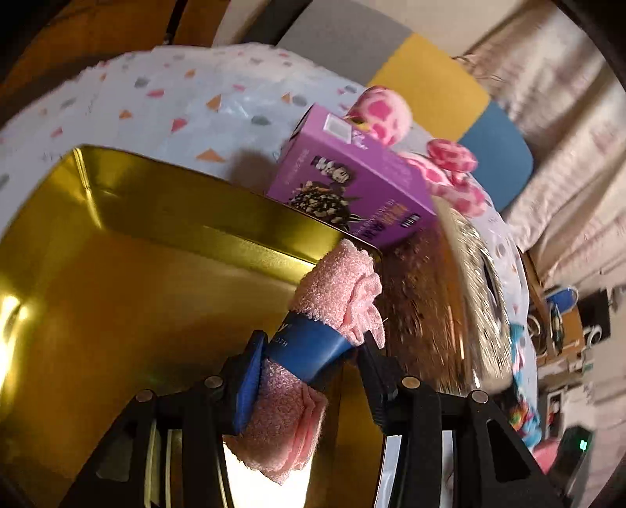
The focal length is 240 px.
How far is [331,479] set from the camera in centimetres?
13.0

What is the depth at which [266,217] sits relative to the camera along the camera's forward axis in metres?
0.171

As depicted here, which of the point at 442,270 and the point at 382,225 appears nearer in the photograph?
the point at 442,270

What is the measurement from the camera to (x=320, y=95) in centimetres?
40.7

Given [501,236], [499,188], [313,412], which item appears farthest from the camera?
[499,188]

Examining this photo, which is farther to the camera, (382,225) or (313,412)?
(382,225)

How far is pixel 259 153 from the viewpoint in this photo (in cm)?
24.7

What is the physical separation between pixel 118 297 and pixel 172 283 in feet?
0.143

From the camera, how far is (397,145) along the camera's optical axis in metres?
0.467

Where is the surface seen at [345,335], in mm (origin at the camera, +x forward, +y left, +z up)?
(104, -16, -28)

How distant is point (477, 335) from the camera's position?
12.4cm

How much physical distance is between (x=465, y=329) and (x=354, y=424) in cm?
9.7

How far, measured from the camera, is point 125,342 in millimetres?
119

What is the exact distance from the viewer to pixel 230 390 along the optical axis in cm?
7.2

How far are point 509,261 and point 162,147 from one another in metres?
0.748

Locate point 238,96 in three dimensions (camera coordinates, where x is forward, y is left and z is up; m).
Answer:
(0.281, 0.110, 0.268)

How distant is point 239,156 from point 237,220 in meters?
0.108

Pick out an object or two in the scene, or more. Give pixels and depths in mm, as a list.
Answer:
- tin tray (117, 274): 133 mm
- carton (352, 184): 153 mm
